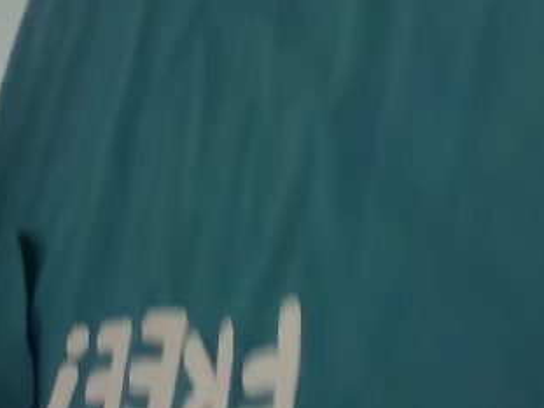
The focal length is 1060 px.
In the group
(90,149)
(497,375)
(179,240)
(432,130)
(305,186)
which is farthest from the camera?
(90,149)

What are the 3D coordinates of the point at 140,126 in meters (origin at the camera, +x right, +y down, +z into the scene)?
(-0.062, -0.036, 0.494)

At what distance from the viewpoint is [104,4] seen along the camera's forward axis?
1.907ft

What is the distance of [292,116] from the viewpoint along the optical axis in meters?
0.391

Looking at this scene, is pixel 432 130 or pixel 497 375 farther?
pixel 432 130

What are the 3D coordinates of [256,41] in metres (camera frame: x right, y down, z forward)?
(-0.006, -0.066, 0.432)

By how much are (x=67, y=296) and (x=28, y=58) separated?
0.203 m

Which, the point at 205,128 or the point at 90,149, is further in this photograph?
the point at 90,149

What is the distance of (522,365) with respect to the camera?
0.888ft

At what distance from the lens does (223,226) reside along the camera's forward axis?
407mm

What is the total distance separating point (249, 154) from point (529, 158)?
14.1 centimetres

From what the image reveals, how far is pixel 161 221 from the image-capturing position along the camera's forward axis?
1.473ft

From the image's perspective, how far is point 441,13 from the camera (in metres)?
0.340

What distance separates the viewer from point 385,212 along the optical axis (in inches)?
13.01

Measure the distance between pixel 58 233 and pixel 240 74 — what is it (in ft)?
0.484

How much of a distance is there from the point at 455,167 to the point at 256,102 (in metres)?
0.124

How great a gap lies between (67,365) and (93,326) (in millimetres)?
23

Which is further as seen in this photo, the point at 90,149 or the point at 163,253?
the point at 90,149

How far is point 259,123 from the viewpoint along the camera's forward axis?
16.09 inches

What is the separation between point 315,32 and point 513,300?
0.154m

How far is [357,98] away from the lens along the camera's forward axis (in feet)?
1.183

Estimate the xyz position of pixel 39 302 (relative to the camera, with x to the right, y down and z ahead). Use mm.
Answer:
(-115, 49, 519)

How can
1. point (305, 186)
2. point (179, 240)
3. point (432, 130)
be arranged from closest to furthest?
point (432, 130) < point (305, 186) < point (179, 240)
